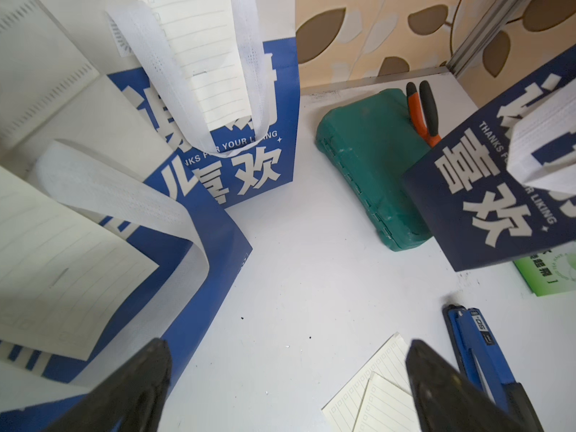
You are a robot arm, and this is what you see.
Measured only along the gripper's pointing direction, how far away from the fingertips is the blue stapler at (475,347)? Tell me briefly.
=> 0.146 m in the pointing direction.
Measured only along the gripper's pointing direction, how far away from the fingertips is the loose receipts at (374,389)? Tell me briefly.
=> 0.116 m in the pointing direction.
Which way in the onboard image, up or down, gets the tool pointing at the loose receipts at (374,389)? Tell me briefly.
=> Down, in the camera frame.
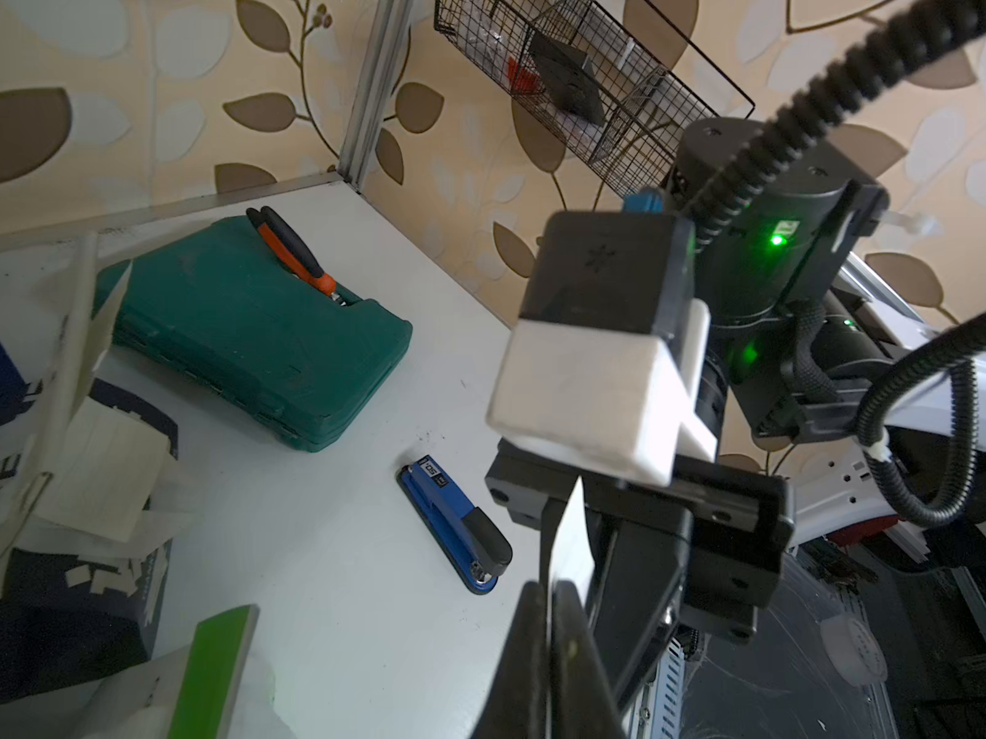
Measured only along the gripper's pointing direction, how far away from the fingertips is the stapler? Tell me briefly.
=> 0.259 m in the pointing direction.
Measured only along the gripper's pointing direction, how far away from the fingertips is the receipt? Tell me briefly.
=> 0.007 m in the pointing direction.
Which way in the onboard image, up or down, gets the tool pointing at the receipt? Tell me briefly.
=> Up, in the camera frame.
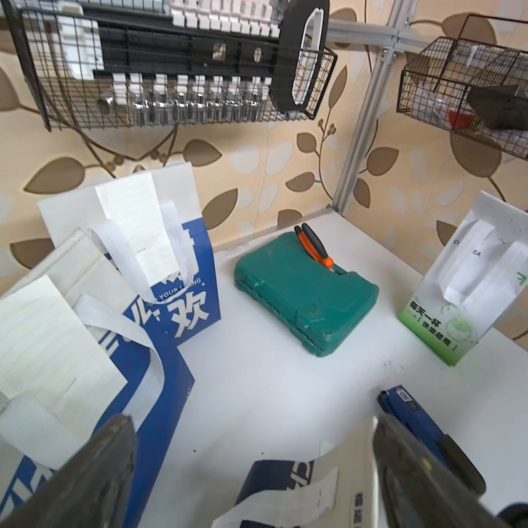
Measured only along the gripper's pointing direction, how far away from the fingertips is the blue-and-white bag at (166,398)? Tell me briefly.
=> 0.180 m in the pointing direction.
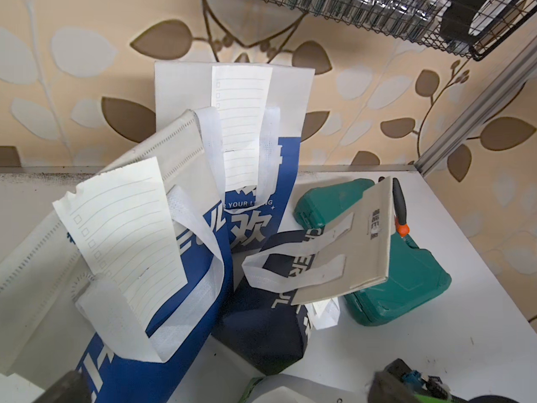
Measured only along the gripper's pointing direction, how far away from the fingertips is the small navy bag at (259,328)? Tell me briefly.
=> 0.174 m in the pointing direction.
